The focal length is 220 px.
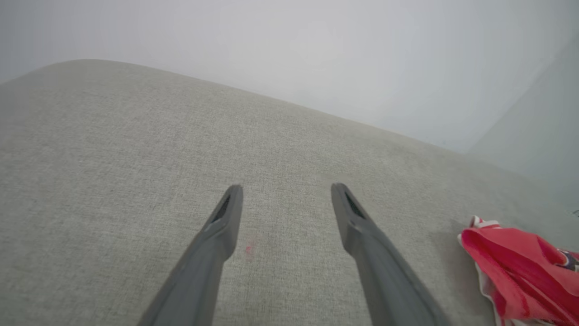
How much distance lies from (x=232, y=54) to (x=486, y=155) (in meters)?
0.834

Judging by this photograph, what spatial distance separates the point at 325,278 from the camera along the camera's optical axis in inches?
6.57

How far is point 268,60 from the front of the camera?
20.33 inches

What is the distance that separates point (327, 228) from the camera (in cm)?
19.8

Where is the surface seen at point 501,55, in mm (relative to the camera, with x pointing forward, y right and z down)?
(534, 532, -241)

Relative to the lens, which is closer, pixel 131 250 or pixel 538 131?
pixel 131 250

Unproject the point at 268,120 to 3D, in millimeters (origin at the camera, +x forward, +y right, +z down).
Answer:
(321, -27, -47)

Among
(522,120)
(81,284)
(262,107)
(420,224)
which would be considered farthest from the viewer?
(522,120)

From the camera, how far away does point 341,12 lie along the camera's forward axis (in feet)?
1.512

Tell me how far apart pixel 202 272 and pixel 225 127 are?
0.228 meters

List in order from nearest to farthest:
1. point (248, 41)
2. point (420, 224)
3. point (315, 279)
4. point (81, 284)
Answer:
point (81, 284) < point (315, 279) < point (420, 224) < point (248, 41)

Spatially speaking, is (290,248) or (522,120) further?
(522,120)

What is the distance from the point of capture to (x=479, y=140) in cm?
70.0

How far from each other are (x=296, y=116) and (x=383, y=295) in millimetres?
314

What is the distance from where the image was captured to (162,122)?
0.830 ft

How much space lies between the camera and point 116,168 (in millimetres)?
190

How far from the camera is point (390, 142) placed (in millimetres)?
376

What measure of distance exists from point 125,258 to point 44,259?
45 millimetres

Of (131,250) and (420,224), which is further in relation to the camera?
(420,224)

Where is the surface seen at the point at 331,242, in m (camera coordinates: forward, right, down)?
(0.190, 0.037, 0.076)

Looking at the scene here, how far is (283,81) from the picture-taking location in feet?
1.802

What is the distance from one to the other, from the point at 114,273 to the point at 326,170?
0.675ft

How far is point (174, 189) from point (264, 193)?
7.7cm
